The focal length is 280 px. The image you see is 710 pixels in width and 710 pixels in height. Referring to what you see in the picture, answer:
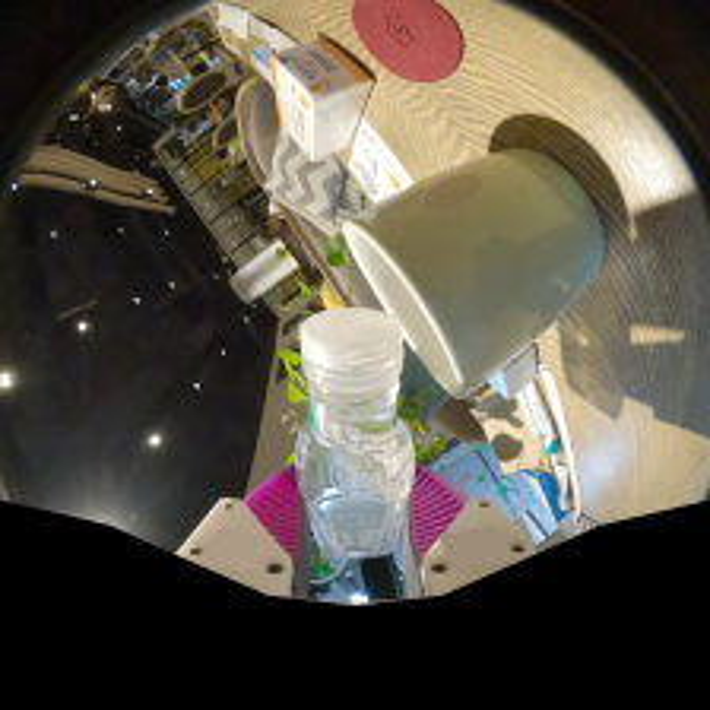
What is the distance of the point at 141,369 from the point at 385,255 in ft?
11.20

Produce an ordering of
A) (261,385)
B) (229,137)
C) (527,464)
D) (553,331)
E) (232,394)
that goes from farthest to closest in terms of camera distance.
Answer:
(261,385)
(232,394)
(229,137)
(527,464)
(553,331)

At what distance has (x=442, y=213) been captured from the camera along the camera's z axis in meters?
0.07

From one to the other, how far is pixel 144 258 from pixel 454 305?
488.2 centimetres

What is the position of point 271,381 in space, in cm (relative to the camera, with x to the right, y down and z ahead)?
(-125.6, 41.2, 398.2)

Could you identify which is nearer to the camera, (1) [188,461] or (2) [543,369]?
(2) [543,369]

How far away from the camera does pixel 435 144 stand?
0.468 ft

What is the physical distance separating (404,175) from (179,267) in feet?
16.80

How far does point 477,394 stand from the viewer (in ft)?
1.12

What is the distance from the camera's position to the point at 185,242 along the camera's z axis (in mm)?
4564

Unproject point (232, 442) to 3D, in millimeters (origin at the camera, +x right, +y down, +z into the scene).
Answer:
(-1423, 1021, 2884)

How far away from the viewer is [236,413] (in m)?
3.30

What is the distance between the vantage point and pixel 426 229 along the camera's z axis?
7.1 cm

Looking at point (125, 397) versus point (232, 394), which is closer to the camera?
point (125, 397)

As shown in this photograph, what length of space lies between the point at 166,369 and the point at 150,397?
542mm

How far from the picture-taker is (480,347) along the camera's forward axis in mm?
75

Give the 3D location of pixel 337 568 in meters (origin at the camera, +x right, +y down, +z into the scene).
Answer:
(-0.093, 1.116, 1.110)

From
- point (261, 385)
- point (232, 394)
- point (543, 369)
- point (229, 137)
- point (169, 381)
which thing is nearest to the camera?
point (543, 369)

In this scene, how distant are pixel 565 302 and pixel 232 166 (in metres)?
6.69

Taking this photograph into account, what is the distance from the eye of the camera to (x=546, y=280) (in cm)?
7.2

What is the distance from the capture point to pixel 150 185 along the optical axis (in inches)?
142.78

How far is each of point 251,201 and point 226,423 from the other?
464.4 centimetres

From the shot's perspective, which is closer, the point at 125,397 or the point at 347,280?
the point at 347,280
